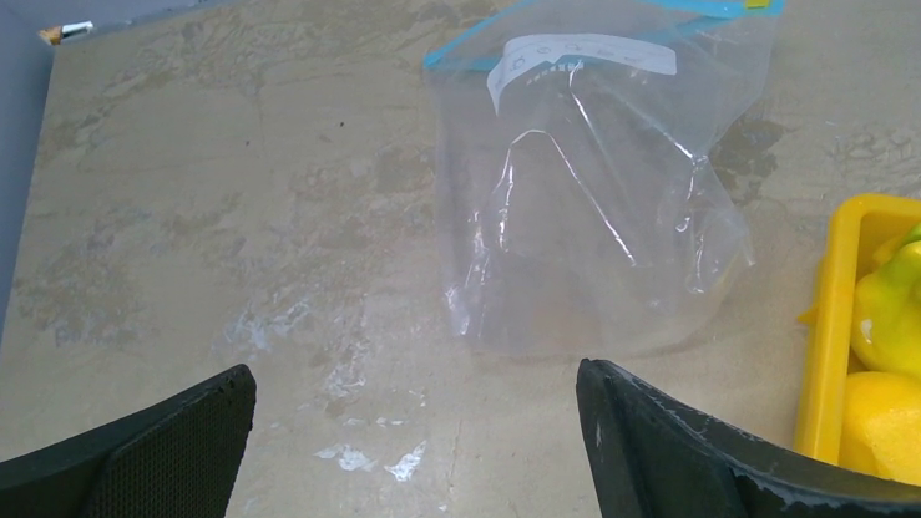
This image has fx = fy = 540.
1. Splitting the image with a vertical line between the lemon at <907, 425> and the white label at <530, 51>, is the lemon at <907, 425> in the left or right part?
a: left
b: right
b
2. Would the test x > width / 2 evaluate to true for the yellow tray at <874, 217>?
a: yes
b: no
a
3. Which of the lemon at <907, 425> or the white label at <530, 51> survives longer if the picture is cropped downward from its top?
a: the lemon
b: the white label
a
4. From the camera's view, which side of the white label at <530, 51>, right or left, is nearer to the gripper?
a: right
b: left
b
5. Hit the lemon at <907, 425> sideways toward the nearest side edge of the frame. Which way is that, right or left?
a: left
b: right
b
